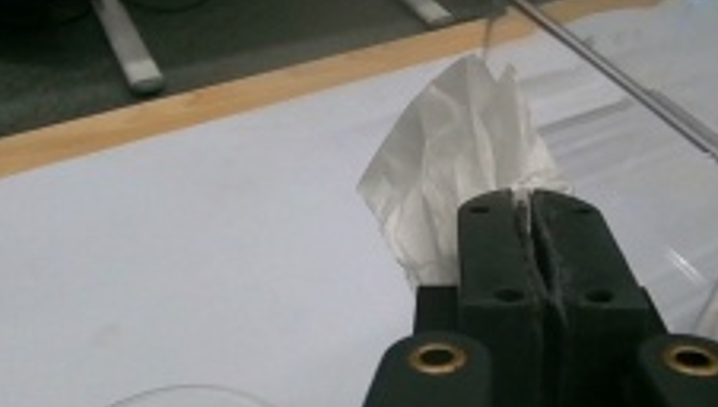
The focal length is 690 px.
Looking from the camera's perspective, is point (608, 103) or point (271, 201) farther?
point (271, 201)

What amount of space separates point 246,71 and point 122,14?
33.7 cm

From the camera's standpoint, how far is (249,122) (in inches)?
16.87

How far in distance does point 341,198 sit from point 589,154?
0.453ft

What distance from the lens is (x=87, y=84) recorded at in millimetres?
1597

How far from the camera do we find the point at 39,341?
316 mm

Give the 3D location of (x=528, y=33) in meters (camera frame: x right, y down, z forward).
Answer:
(0.080, -0.080, 0.316)

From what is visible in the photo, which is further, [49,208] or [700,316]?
[49,208]

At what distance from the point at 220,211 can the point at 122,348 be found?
8.9 cm

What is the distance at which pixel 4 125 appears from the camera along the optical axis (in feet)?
4.870

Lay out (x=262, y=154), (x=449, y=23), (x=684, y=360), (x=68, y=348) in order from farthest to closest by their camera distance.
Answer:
(x=449, y=23)
(x=262, y=154)
(x=68, y=348)
(x=684, y=360)

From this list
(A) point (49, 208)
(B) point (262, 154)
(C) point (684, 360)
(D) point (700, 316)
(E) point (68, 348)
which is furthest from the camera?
(B) point (262, 154)

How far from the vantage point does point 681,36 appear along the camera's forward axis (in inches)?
16.35

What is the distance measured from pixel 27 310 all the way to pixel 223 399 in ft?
0.340

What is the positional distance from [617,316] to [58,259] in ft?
1.065

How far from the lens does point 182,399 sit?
11.55 inches

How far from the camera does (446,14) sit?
72.72 inches

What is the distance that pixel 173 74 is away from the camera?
5.377 ft

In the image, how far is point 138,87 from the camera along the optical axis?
5.140 ft

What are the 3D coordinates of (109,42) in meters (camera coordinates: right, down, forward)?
(-0.577, -0.378, 1.720)

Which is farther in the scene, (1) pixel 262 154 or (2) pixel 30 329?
(1) pixel 262 154

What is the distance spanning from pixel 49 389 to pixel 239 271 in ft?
0.302

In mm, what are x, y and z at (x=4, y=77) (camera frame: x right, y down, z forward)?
(-755, -271, 1608)
